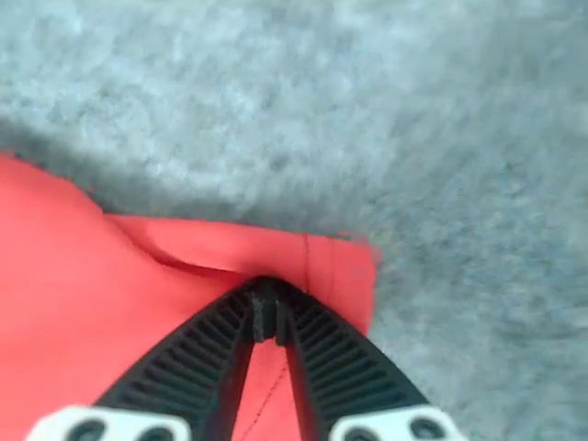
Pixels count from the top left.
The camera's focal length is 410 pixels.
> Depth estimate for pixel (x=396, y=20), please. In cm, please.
Somewhere near 10.2 cm.
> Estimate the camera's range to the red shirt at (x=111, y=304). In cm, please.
The red shirt at (x=111, y=304) sits about 11.8 cm away.
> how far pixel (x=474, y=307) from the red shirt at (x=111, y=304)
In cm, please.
Around 10.6 cm.
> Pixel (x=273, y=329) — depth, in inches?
Roughly 4.7 in from the viewpoint.
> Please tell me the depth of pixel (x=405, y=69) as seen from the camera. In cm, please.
I'd estimate 10.6 cm.
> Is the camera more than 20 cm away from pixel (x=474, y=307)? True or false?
False.
